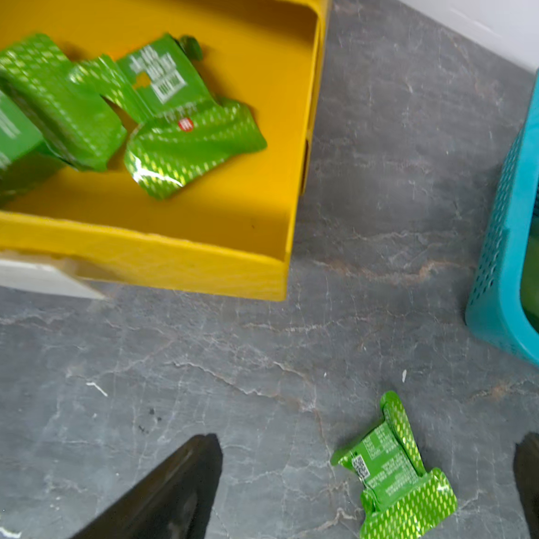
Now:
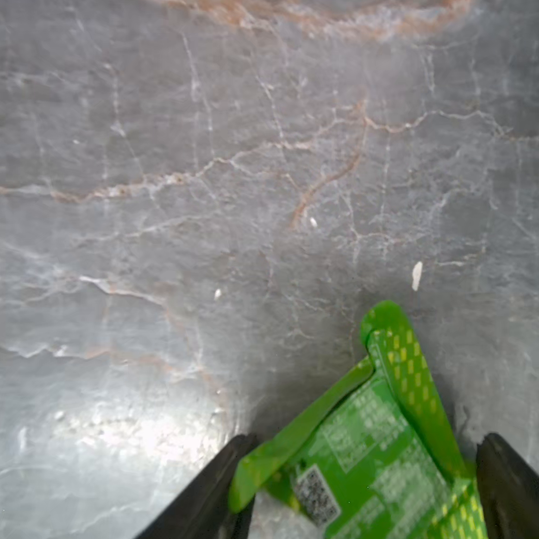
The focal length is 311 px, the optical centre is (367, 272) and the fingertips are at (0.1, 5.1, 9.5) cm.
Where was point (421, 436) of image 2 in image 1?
[404, 450]
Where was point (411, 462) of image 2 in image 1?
[399, 460]
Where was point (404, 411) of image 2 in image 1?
[396, 438]
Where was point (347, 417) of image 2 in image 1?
[372, 437]
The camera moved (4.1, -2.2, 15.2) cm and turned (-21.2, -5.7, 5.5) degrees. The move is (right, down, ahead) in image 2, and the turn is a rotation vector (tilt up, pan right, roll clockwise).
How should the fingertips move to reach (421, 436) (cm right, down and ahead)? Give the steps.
Same point in image 1: (404, 450)
Lens distortion: small, but non-square pixels can throw off triangulation
Depth by eye ≈ 9.0 cm
Right of the camera ≈ 1.6 cm
Down from the camera ≈ 4.4 cm
Offset = (right, down, depth) − fingertips = (1.6, 4.4, 9.0) − (0.1, 5.1, 9.5) = (1.5, -0.7, -0.5) cm
Between the fingers? yes
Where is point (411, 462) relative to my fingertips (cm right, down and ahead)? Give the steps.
Same point in image 1: (399, 460)
Lens distortion: small, but non-square pixels can throw off triangulation
Depth by eye ≈ 8.7 cm
Right of the camera ≈ 1.3 cm
Down from the camera ≈ 5.0 cm
Offset = (right, down, depth) − fingertips = (1.3, 5.0, 8.7) − (0.1, 5.1, 9.5) = (1.2, -0.1, -0.8) cm
Between the fingers? yes
